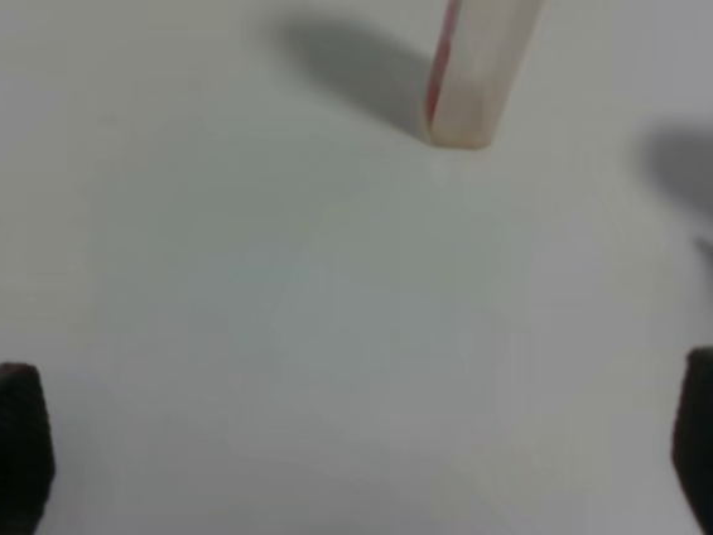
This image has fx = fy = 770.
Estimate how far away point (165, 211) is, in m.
0.402
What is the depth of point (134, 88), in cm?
45.7
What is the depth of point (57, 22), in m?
0.490
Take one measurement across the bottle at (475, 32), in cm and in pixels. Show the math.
Real size ≈ 4.0 cm
Opposite edges: (445, 25), (525, 44)
Size in the image = √((525 − 445)² + (44 − 25)²) = 82 px
